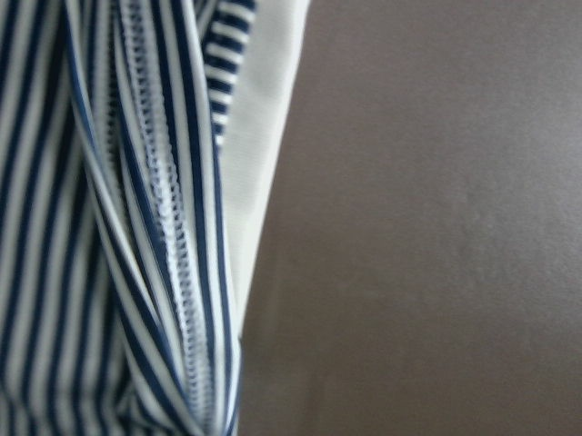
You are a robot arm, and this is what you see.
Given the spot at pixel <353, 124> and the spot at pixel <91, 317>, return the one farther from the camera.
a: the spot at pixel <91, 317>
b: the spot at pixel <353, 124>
b

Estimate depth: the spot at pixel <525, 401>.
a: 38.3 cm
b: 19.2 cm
b

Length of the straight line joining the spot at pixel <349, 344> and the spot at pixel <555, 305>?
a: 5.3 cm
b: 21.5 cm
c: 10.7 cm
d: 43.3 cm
c

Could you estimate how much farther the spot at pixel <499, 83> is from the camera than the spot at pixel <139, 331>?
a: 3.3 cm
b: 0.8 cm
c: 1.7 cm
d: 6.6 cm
d

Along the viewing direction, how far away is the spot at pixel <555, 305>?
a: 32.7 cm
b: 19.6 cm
b

